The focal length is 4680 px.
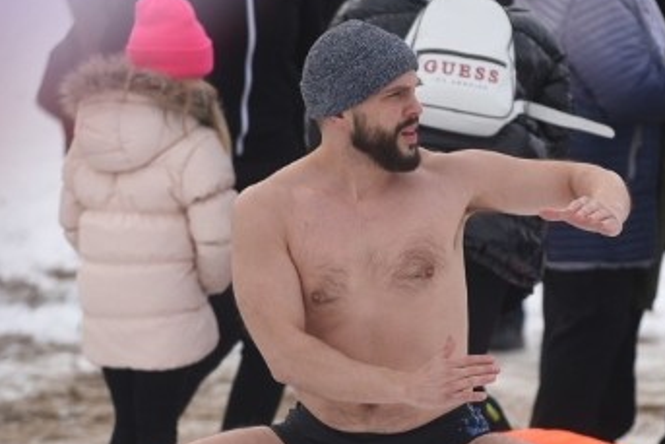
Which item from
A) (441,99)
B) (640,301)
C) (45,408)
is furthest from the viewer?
(45,408)

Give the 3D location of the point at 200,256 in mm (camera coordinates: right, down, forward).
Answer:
(-374, 99, 13284)

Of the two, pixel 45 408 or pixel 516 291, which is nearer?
pixel 516 291

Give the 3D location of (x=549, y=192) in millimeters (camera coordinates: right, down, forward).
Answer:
(481, -64, 10357)

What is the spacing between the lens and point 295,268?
10.1 meters

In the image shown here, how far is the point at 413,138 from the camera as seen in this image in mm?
10170

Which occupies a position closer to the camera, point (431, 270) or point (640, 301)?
point (431, 270)

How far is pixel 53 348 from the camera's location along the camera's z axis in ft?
69.8

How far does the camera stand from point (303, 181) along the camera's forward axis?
33.4ft

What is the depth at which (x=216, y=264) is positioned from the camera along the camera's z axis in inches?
523

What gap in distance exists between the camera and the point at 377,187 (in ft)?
33.4

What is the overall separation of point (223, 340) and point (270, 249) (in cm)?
397

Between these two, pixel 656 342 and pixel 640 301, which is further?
pixel 656 342

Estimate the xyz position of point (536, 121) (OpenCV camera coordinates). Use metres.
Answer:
(0.58, -0.29, 13.24)

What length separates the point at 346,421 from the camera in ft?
33.0

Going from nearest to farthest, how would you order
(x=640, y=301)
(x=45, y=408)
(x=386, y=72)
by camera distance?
(x=386, y=72), (x=640, y=301), (x=45, y=408)

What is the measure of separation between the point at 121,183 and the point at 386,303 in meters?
3.22

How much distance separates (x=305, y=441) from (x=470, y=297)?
3.21m

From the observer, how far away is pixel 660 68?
47.4 feet

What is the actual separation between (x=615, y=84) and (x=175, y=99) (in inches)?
72.2

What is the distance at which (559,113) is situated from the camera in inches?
523

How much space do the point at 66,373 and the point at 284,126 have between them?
19.6ft

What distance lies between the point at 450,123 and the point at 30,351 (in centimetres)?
847
